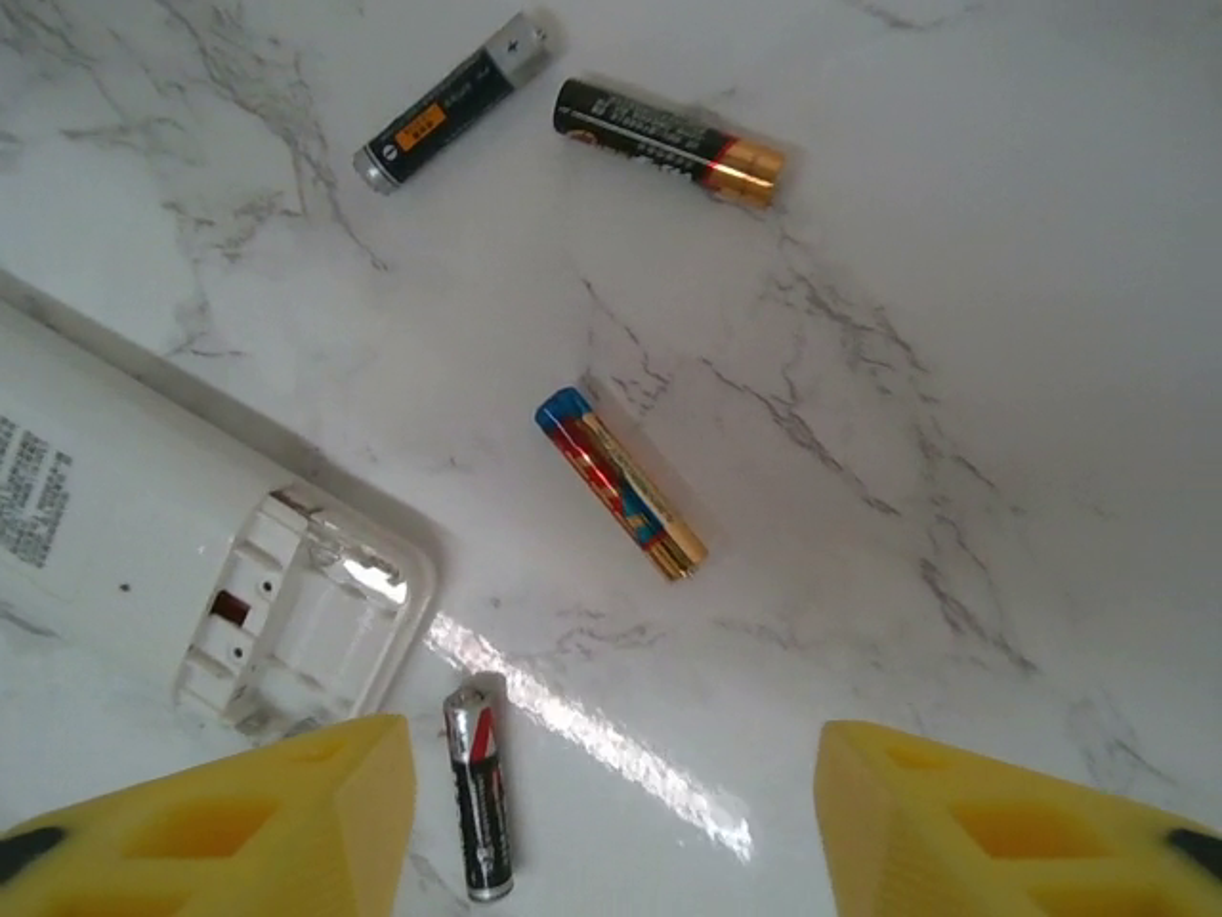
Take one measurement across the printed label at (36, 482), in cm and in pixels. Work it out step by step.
Real size ~ 2.7 cm
Edges: (36, 436), (36, 566)
Size in pixels = 566 - 436 = 130 px
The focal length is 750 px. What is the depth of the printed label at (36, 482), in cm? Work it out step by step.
Distance from the camera = focal length * real size / size in pixels = 750 * 2.7 / 130 = 15.6 cm
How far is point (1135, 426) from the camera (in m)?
0.135
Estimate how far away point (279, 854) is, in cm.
6.0
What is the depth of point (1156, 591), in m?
0.137
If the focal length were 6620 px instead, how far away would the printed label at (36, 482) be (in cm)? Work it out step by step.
Distance from the camera = focal length * real size / size in pixels = 6620 * 2.7 / 130 = 137.5 cm
